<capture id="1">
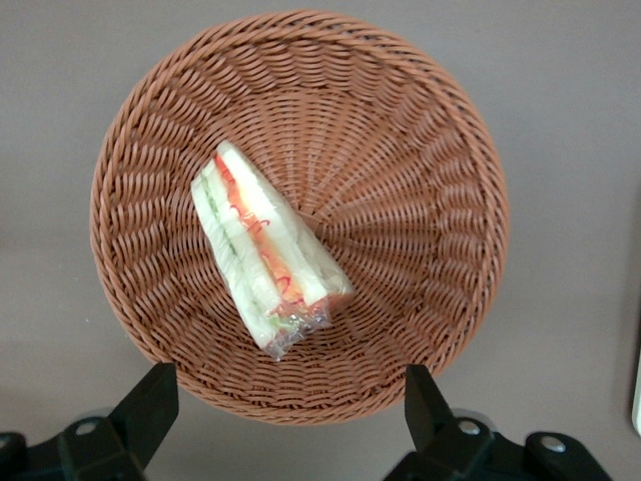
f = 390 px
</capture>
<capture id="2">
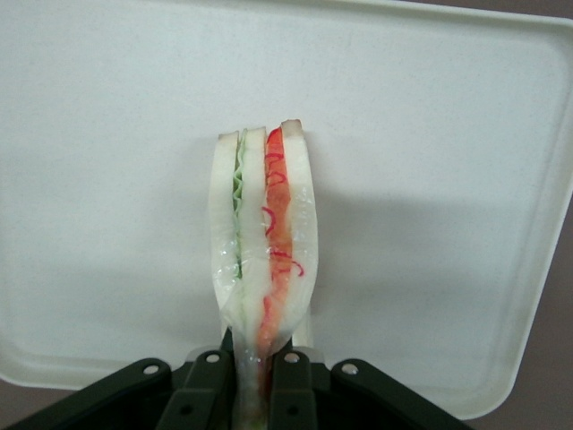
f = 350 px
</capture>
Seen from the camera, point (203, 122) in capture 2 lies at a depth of 21.0 centimeters.
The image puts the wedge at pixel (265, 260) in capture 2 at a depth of 13.3 centimeters.
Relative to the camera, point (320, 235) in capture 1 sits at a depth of 31.0 centimeters.
